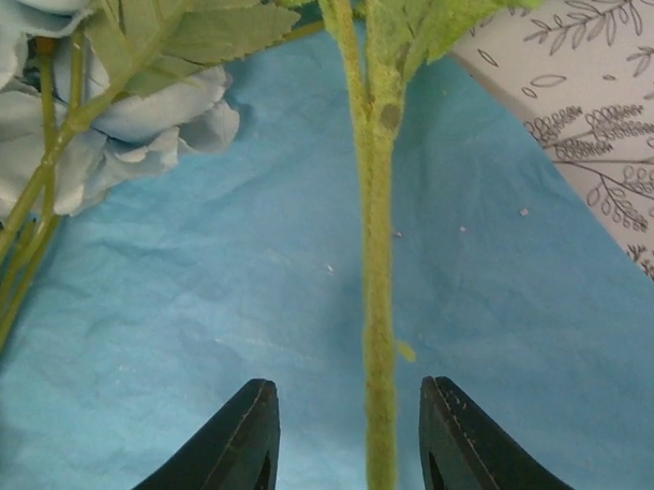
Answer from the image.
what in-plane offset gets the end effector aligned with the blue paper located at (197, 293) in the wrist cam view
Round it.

2 inches left / 0 inches up

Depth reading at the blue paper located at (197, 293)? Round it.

about 5 inches

